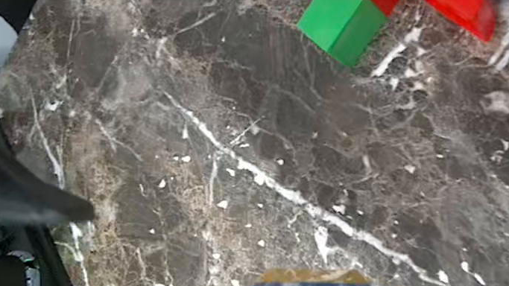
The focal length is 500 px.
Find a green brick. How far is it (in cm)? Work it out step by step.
Location: (340, 22)
Endpoints: (313, 0), (371, 41)
Apparent size = √((371 - 313)² + (41 - 0)²) = 71 px
Real size ≈ 4.3 cm
Depth = focal length · real size / apparent size = 500 · 4.3 / 71 = 30.3 cm
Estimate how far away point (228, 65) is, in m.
0.391
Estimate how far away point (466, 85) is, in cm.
28.5
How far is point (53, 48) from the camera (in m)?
0.539
